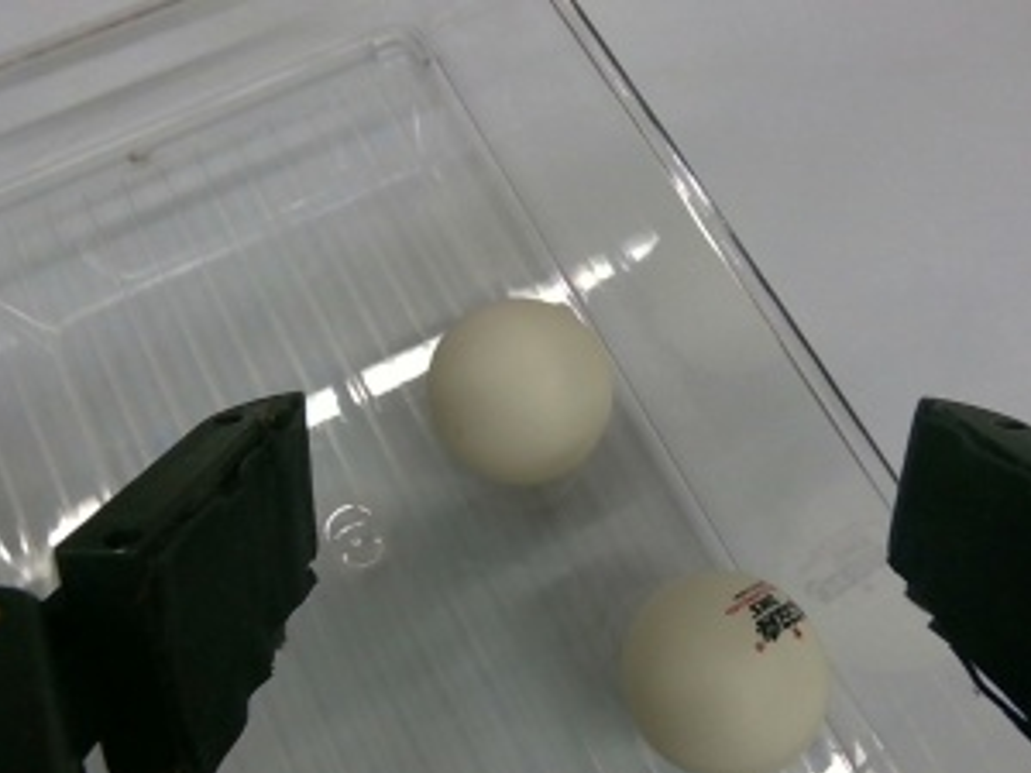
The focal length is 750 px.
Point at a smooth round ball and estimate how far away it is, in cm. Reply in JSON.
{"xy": [517, 365], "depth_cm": 15.6}
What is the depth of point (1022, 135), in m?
0.214
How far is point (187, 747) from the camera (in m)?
0.069
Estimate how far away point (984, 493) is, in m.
0.080
